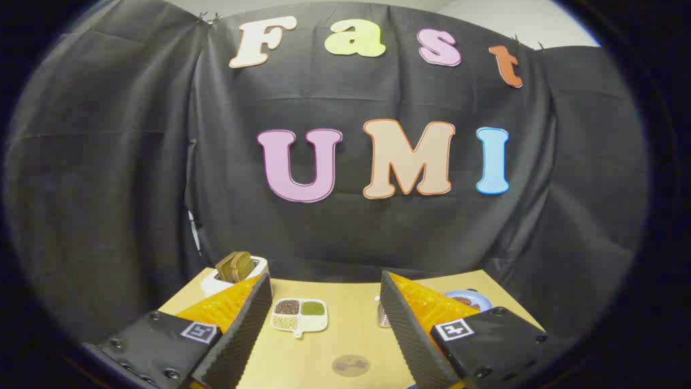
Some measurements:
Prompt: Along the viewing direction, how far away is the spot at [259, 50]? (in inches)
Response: Around 26.2 in

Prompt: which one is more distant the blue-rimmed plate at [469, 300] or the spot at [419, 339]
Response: The blue-rimmed plate at [469, 300]

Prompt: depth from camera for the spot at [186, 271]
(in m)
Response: Around 0.710 m

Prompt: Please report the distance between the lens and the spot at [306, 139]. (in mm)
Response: Around 765 mm

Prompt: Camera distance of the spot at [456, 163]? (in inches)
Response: Around 30.9 in

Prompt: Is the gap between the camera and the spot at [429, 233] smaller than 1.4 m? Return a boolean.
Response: True

